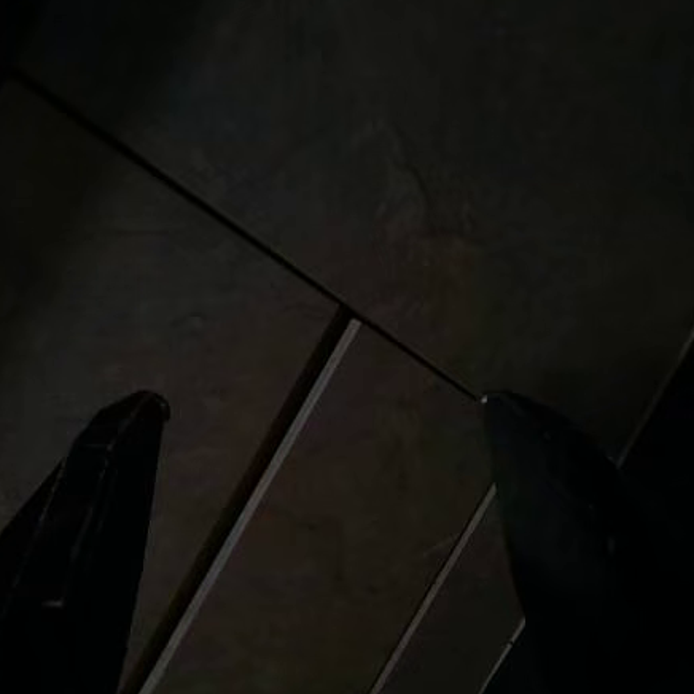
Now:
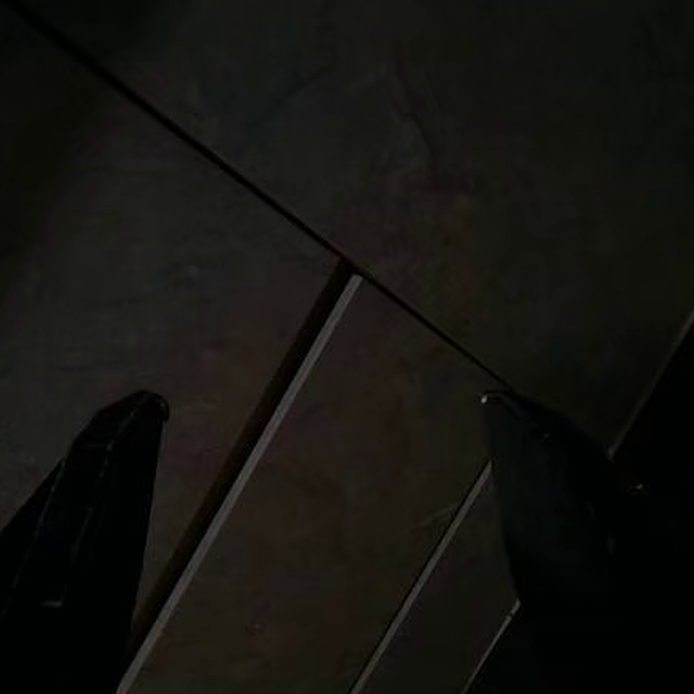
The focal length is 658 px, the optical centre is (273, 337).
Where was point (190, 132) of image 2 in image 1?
[194, 192]
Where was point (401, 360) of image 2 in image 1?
[400, 400]
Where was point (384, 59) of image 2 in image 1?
[381, 115]
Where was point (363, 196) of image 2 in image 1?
[362, 245]
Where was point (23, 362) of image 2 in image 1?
[31, 415]
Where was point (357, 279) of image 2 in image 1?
[356, 323]
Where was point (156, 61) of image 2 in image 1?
[162, 126]
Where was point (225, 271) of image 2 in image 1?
[227, 321]
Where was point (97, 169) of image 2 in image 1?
[105, 229]
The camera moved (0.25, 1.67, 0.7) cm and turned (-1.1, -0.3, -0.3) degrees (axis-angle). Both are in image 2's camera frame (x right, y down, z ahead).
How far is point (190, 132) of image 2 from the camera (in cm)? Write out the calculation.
Match in image 1: (194, 192)
Lens distortion: small
Without the rotation = (194, 192) rotated by (1.1, 0.3, 0.3) degrees = (198, 178)
Parallax in y = 178 - 132 = 46 px
Pixels from centre = 178 - 337 = -159 px
Depth = (focal length * move down - pixels from centre * move ahead) / parallax = (658 * 1.67 - (-159) * 0.7) / 46 = (1098.86 - (-111.3)) / 46 = 1210.16 / 46 = 26.3 cm
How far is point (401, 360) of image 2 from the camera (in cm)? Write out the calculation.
Match in image 1: (400, 400)
Lens distortion: small
Without the rotation = (400, 400) rotated by (1.1, 0.3, 0.3) degrees = (403, 388)
Parallax in y = 388 - 360 = 28 px
Pixels from centre = 388 - 337 = 51 px
Depth = (focal length * move down - pixels from centre * move ahead) / parallax = (658 * 1.67 - 51 * 0.7) / 28 = (1098.86 - 35.7) / 28 = 1063.16 / 28 = 38.0 cm
